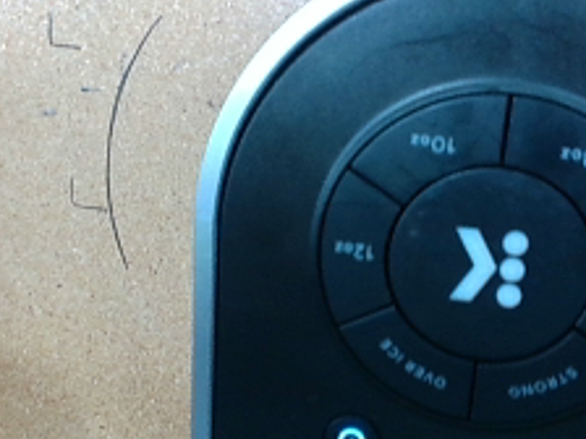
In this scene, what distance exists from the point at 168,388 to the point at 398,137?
0.42 metres

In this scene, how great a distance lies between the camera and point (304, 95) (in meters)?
0.15

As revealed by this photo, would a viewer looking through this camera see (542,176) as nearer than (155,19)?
Yes

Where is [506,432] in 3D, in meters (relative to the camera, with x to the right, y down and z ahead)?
(0.043, 0.043, 0.162)

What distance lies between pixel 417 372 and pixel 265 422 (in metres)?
0.04

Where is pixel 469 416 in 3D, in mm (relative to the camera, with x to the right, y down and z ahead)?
(36, 40, 162)

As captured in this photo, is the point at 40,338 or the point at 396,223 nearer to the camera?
the point at 396,223

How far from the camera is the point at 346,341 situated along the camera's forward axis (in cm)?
16.3

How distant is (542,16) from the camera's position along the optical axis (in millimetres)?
138

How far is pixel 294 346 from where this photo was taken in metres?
0.17

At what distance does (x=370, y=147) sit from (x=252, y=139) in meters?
0.02

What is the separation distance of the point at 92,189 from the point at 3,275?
0.302 ft

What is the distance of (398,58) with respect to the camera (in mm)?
146

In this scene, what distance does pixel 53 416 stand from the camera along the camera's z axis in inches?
22.35

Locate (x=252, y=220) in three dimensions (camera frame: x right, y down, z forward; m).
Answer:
(-0.008, 0.000, 0.161)

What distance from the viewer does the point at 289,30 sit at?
0.490 ft

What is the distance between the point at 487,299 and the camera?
153 mm

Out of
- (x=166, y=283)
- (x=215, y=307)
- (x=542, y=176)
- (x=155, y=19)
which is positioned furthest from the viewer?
(x=166, y=283)

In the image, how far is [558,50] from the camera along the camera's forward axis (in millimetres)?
139

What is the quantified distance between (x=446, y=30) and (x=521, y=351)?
64 mm

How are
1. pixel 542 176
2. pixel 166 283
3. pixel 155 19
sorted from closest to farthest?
pixel 542 176
pixel 155 19
pixel 166 283

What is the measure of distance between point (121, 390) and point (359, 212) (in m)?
0.43

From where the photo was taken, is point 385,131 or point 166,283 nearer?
point 385,131
